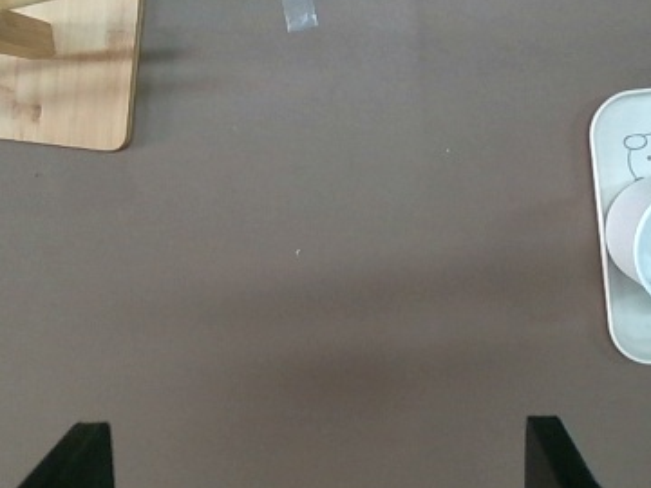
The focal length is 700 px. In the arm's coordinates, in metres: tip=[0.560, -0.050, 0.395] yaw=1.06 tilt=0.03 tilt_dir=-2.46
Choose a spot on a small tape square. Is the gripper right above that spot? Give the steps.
Small tape square: at (301, 11)
Spot straight below the gripper: (370, 209)
Gap right in the image: about -0.052 m
Gap up in the image: about 0.159 m
Image right, in the arm's axes = (cos(yaw), sin(yaw)) = (cos(1.06), sin(1.06)) = (0.489, 0.872)
Image up, in the arm's axes = (-sin(yaw), cos(yaw)) = (-0.872, 0.489)
Move = gap right * image right + gap up * image up = -0.052 * (0.489, 0.872) + 0.159 * (-0.872, 0.489) = (-0.164, 0.032) m
Goal = tip + move = (0.560, -0.050) + (-0.164, 0.032) = (0.396, -0.018) m
Distance to move = sqrt((-0.164)^2 + 0.032^2) = 0.167 m
Lined up (within 0.02 m)? 0.167 >= 0.02, so no
